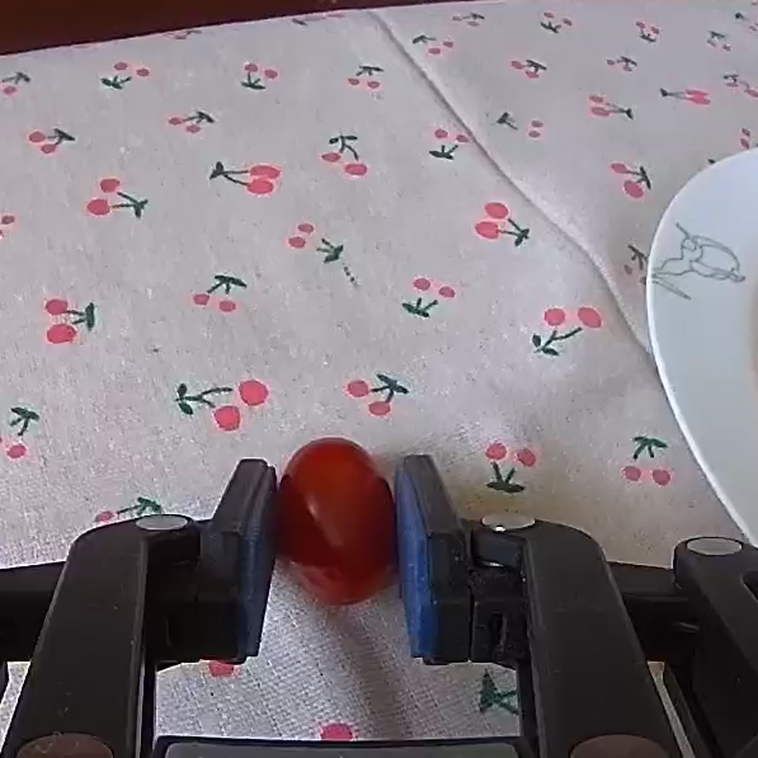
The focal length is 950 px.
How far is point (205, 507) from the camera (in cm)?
17.1
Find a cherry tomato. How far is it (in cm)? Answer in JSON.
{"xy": [338, 519], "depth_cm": 15.0}
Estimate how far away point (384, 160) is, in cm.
25.8
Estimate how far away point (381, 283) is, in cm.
22.2
